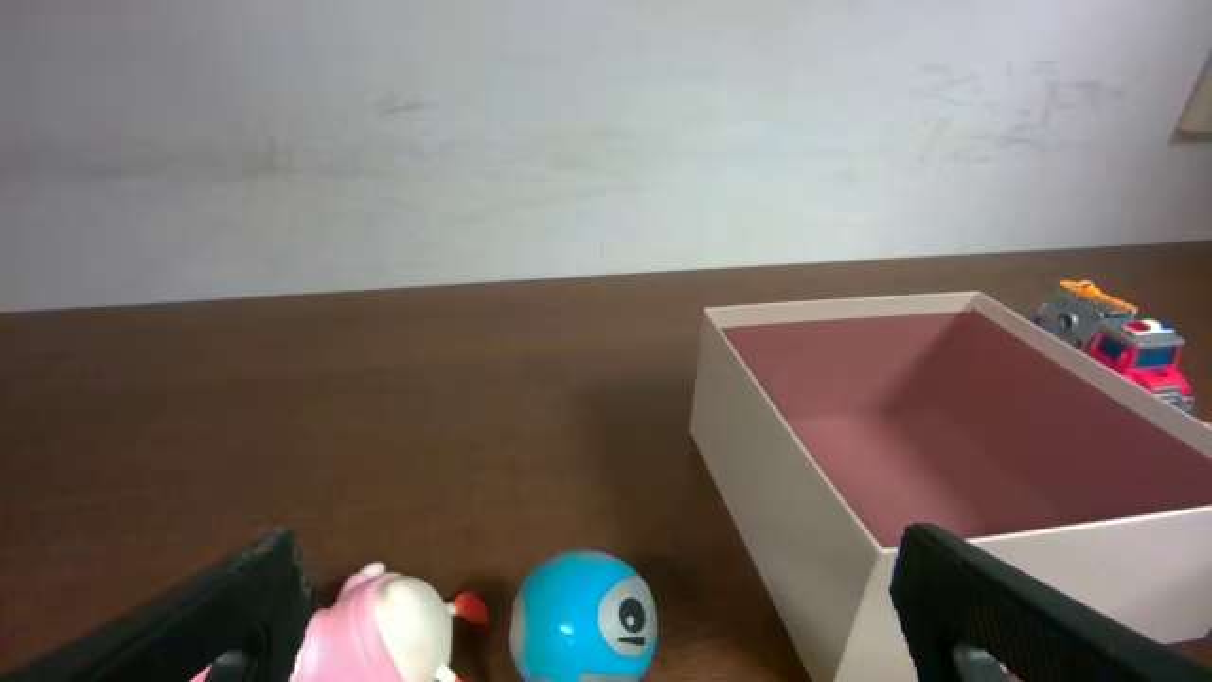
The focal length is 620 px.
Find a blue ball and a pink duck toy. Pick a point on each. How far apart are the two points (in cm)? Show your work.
Blue ball: at (582, 626), depth ≈ 22.4 cm
Pink duck toy: at (375, 641), depth ≈ 22.6 cm
Gap in the image plane ≈ 7.7 cm
Depth gap = 22.6 - 22.4 = 0.2 cm
Distance = sqrt(gap in the image plane^2 + depth gap^2) = sqrt(7.7^2 + 0.2^2) = 7.7 cm
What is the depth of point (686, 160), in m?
0.607
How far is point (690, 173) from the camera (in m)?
0.614
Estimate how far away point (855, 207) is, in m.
0.673
